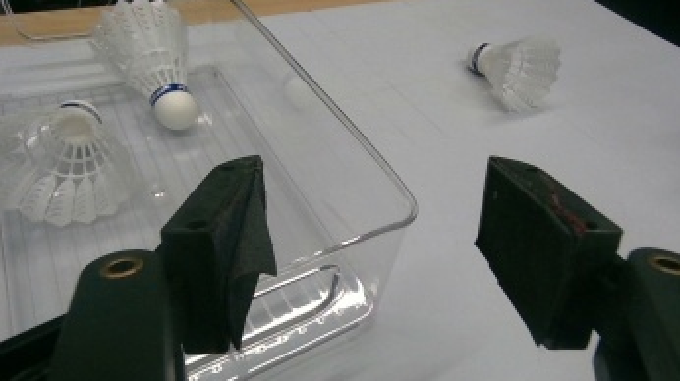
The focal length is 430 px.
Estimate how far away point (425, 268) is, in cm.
24.1
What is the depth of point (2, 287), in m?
0.197
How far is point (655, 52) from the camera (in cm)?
50.5
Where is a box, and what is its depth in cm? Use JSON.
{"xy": [18, 63], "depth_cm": 31.1}
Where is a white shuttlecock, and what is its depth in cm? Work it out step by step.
Location: (140, 44)
Edge pixels: (129, 84), (185, 35)
Span in pixels = sqrt((185 - 129)^2 + (84 - 35)^2) = 74 px
Physical span ≈ 5.0 cm
Depth = focal length * physical span / span in pixels = 430 * 5.0 / 74 = 29.1 cm
